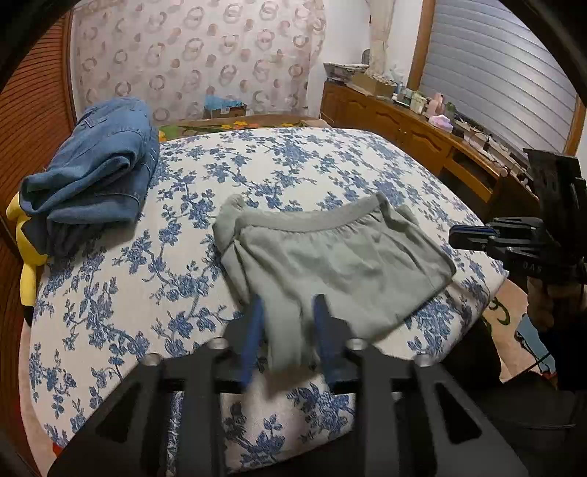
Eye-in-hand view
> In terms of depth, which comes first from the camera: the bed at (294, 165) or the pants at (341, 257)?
the pants
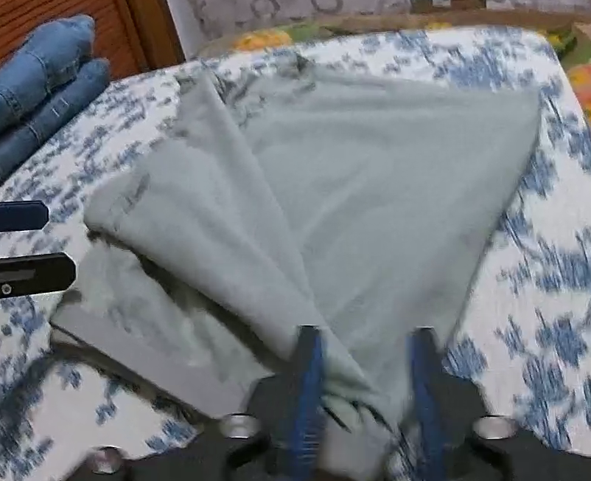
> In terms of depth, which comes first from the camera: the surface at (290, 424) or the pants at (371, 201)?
the surface at (290, 424)
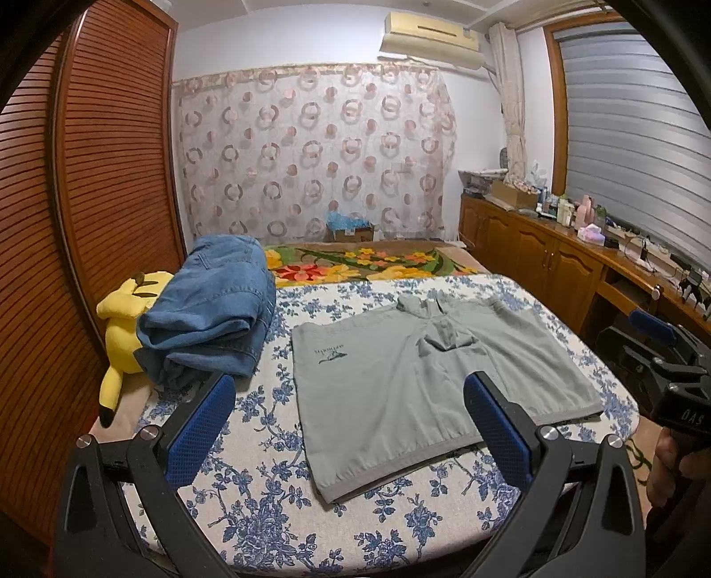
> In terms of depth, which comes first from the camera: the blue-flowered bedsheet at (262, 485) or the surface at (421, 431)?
the blue-flowered bedsheet at (262, 485)
